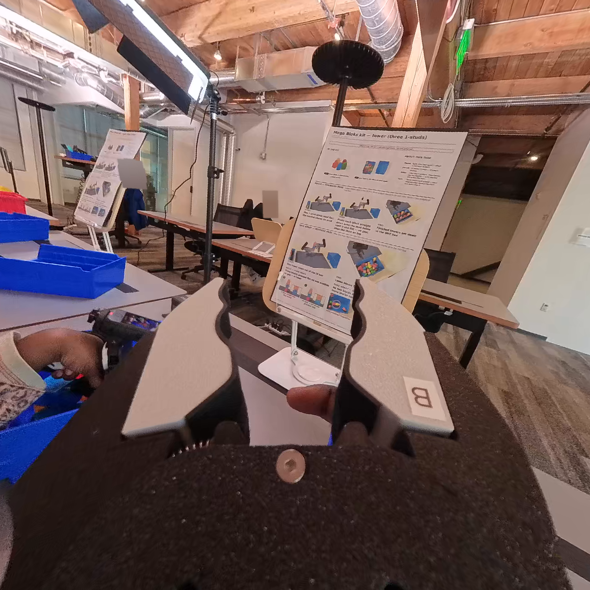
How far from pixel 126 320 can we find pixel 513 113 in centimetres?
668.9

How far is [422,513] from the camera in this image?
4.4cm

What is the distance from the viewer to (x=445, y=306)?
151.4 centimetres

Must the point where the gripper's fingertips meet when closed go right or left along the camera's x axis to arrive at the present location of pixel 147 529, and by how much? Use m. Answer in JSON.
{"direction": "left", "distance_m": 0.023}

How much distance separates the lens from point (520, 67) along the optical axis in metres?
3.35

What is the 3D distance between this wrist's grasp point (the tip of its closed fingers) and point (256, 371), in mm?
507

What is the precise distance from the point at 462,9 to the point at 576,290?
3523 mm

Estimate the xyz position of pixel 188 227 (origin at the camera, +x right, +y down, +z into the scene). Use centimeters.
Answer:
(-107.3, -68.2, 250.2)

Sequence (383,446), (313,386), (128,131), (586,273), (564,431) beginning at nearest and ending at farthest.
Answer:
(383,446) → (313,386) → (128,131) → (564,431) → (586,273)

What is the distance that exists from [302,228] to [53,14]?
507.6 centimetres

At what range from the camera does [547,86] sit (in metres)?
3.47

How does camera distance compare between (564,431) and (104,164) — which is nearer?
(104,164)

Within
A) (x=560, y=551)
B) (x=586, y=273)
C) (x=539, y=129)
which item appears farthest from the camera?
(x=539, y=129)

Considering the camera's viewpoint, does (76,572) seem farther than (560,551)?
No

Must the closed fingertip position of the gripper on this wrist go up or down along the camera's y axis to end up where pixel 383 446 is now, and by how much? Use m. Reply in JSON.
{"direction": "down", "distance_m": 0.050}

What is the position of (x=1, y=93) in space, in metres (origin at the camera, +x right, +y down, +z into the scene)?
(-5.564, -3.825, 4.700)

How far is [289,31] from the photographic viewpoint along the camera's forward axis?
135.78 inches

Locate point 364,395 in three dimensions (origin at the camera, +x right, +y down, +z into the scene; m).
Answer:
(0.019, 0.028, 0.068)

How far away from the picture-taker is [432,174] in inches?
18.60

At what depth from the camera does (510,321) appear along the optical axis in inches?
51.80

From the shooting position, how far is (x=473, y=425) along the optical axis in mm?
62

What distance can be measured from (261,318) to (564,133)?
19.146ft

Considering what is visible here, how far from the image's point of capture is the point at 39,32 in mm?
3093

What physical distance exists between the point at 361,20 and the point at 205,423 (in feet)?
13.30

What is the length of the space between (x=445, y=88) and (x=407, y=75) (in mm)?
1471

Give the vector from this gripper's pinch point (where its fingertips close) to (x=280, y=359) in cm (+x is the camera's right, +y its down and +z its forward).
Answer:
(-3.7, 18.2, 52.2)

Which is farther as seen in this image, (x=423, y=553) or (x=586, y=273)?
(x=586, y=273)
